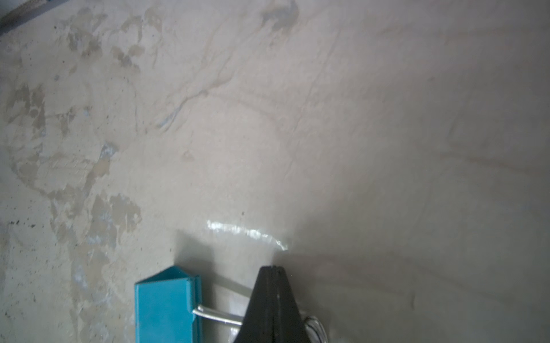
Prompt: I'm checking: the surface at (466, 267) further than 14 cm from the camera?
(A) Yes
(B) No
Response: B

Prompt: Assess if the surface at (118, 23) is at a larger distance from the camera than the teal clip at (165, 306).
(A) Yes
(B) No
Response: A

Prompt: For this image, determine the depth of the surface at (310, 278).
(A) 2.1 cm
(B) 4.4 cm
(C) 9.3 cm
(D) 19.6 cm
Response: C

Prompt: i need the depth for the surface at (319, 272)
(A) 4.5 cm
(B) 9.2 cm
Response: B

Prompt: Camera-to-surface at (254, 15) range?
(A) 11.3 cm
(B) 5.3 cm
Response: A

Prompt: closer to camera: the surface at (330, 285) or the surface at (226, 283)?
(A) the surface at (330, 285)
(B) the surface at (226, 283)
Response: A

